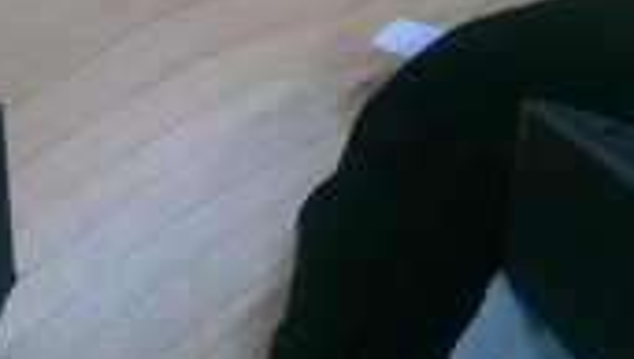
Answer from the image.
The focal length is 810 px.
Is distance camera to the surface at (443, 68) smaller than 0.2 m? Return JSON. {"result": true}
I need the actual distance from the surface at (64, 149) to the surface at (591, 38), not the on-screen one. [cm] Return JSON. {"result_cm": 9.9}
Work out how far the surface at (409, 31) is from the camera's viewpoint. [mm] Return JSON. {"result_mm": 195}
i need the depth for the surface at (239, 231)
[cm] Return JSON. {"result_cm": 16.4}
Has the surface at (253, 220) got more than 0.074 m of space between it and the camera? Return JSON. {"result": true}
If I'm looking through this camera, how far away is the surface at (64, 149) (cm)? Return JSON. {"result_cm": 15.8}
